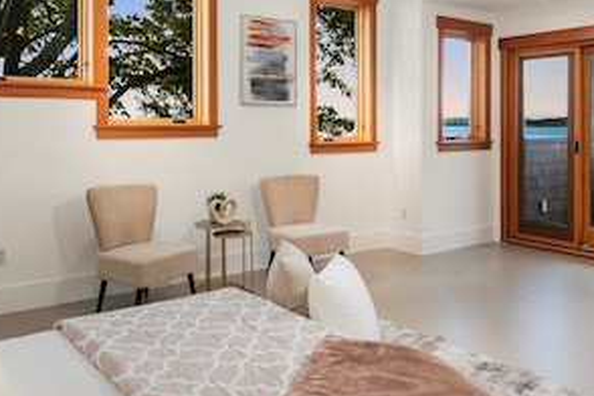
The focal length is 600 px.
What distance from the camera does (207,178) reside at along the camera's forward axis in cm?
489

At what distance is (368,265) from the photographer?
5481 millimetres

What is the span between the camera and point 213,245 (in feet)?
16.5

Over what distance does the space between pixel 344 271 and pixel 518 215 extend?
440 centimetres

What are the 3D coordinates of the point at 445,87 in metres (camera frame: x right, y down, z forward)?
(1.55, -1.17, 6.14)

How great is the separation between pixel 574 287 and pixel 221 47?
340cm

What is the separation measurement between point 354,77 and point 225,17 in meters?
1.72

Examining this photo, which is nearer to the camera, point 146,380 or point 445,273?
point 146,380

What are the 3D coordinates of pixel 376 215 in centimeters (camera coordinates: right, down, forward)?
(82, 15, 621)

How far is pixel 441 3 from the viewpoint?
5688mm

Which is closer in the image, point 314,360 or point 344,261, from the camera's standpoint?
point 314,360

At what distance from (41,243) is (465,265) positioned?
3553 millimetres

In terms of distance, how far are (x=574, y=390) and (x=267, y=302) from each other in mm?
1534

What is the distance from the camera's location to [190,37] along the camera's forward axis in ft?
15.9

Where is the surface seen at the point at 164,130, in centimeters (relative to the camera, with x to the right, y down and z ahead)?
(-103, -54, 461)

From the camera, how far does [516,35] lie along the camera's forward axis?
6224mm

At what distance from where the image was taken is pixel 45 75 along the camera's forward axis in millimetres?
4141

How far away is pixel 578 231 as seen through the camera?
19.6ft

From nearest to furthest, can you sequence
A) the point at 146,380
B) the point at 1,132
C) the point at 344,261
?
the point at 146,380
the point at 344,261
the point at 1,132

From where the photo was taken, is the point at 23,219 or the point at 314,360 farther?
the point at 23,219

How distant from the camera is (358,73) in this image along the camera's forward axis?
239 inches

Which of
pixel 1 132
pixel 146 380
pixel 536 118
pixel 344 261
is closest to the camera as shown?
pixel 146 380

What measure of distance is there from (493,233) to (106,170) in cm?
428
